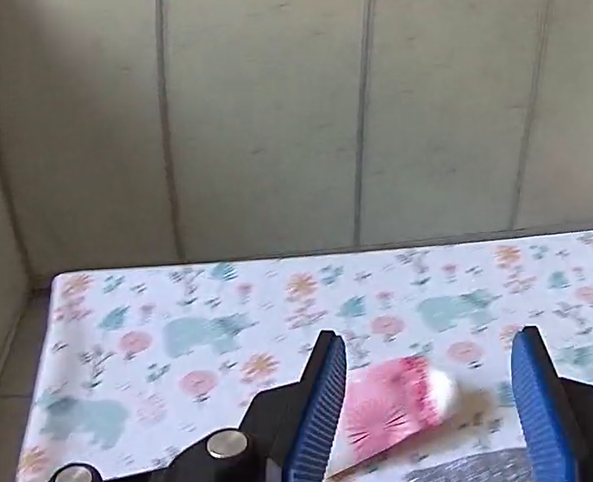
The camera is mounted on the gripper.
<question>Estimate the camera's range to pixel <190, 469>.
a. 7.8 cm
b. 2.6 cm
c. 4.5 cm
d. 1.5 cm</question>
<answer>a</answer>
<question>Please compute the straight-line distance between pixel <387, 169> and pixel <407, 145>.
a. 6.8 cm
b. 13.0 cm
c. 3.6 cm</question>
<answer>a</answer>
<question>How far off is pixel <387, 169> from whoever took this picture?
a. 211.2 cm
b. 394.6 cm
c. 737.5 cm
d. 113.0 cm</question>
<answer>d</answer>
